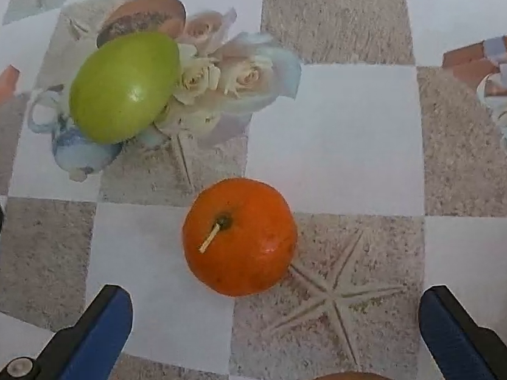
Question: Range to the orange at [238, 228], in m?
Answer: 0.107 m

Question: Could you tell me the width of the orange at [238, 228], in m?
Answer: 0.035 m

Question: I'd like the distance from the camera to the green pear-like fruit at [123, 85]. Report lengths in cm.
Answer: 12.8 cm

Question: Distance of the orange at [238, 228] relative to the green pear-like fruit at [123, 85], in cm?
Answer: 7.1 cm

